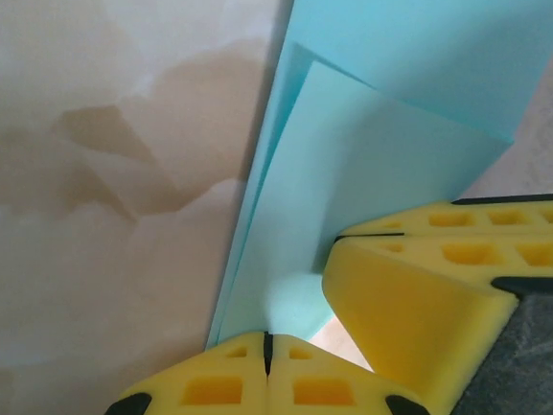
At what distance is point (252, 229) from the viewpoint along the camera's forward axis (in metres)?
0.082

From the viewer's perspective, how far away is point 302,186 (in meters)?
0.085

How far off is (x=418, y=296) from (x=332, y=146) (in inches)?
1.45

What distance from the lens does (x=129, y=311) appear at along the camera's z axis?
0.235ft

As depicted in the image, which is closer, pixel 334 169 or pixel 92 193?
pixel 92 193

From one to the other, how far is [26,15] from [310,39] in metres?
0.048

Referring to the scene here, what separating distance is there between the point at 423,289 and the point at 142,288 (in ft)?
0.174

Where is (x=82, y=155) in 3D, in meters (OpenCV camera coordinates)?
(-0.031, -0.008, 0.060)

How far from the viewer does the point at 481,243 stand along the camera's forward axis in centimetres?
7.8

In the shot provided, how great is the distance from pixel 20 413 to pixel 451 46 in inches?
4.97

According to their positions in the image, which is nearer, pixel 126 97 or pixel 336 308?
pixel 126 97

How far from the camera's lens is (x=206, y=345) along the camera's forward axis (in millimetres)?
84

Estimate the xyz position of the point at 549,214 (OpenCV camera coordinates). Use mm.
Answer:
(65, 2, 91)

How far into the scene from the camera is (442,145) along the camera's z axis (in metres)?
0.108

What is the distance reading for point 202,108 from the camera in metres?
0.068

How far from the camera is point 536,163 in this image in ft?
0.473

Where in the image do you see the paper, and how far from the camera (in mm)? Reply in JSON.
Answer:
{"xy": [385, 102], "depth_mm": 91}

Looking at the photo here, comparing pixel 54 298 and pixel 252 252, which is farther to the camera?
pixel 252 252
